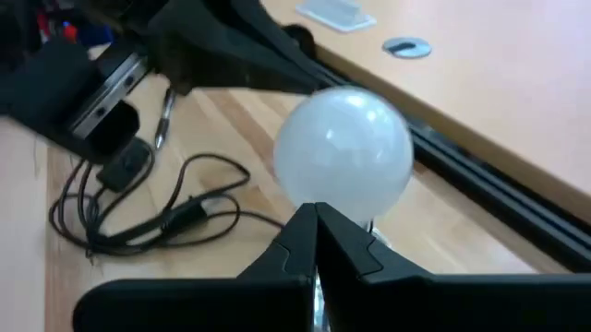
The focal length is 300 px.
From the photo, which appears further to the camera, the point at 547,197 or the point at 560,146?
the point at 560,146

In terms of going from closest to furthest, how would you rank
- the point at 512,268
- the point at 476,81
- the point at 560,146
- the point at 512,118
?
the point at 512,268
the point at 560,146
the point at 512,118
the point at 476,81

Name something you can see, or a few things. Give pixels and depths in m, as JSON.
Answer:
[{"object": "bulb", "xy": [343, 156], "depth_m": 0.122}]

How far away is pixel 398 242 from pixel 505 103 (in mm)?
246

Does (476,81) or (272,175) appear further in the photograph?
(476,81)

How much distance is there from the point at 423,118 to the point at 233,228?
0.262 meters

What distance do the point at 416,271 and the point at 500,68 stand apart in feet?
1.542

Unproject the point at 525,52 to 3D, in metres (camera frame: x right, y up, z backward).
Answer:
(0.348, 0.170, -0.448)

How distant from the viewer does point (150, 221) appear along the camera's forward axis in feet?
0.873

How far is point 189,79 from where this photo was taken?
165 mm

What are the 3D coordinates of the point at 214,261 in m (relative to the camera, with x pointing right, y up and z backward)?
(-0.063, -0.076, -0.237)

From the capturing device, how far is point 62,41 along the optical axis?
11.5 cm

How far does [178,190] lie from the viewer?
0.292 m

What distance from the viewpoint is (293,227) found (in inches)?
3.30

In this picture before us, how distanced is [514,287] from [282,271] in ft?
0.127

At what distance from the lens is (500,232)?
24.0 centimetres

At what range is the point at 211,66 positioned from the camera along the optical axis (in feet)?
0.509

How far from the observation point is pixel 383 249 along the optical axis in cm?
7.1
